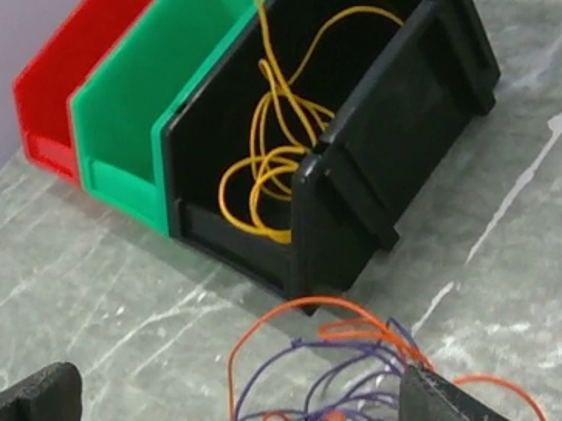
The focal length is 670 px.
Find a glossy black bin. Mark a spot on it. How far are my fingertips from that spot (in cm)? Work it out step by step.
Where the fingertips would meet: pixel (236, 384), depth ≈ 14.9 cm
Glossy black bin: pixel (403, 79), depth ≈ 30.4 cm
Ahead = object depth − fingertip depth = 30.4 − 14.9 = 15.5 cm
Right of the fingertips ≈ 6.9 cm
Down from the fingertips ≈ -11.9 cm
Distance = √(ahead² + right² + down²) = √(15.5² + 6.9² + (-11.9)²) = 20.7 cm
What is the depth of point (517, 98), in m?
0.348
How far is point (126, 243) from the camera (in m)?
0.475
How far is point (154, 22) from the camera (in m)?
0.458
